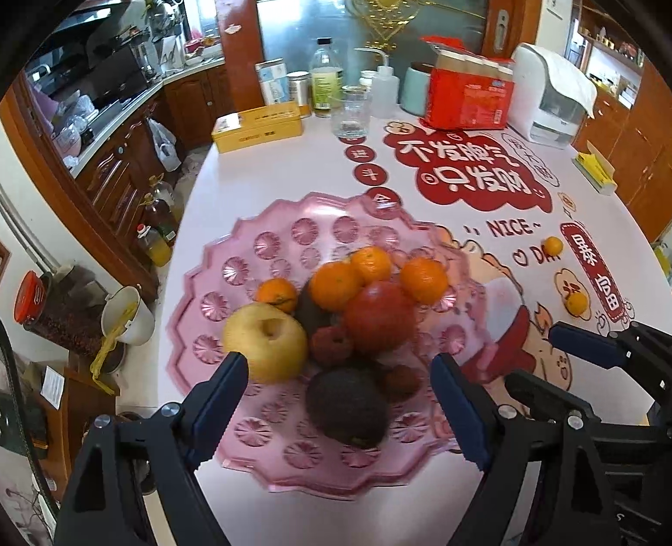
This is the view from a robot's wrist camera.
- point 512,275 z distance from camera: 298 millimeters.
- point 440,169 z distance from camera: 422 millimeters.
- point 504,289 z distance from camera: 288 millimeters.
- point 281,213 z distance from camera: 274 millimeters.
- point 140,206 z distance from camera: 1126 millimeters.
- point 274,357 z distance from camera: 187 millimeters.
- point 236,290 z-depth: 254 millimeters.
